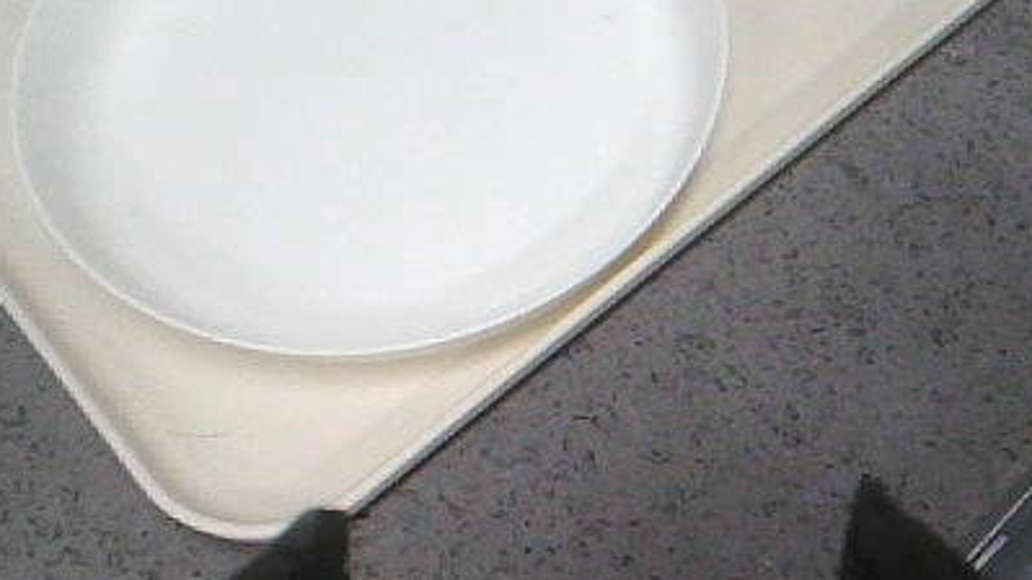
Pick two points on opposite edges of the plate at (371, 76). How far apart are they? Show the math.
Actual size ≈ 18.4 cm
Edges: (14, 76), (722, 76)
Size in pixels = 722 - 14 = 708 px
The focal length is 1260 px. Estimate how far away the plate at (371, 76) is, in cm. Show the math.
Depth = focal length · actual size / size in pixels = 1260 · 18.4 / 708 = 32.7 cm
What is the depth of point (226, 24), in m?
0.359
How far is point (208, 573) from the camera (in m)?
0.285
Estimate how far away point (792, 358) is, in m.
0.305
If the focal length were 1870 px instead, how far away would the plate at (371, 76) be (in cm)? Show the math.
Depth = focal length · actual size / size in pixels = 1870 · 18.4 / 708 = 48.6 cm
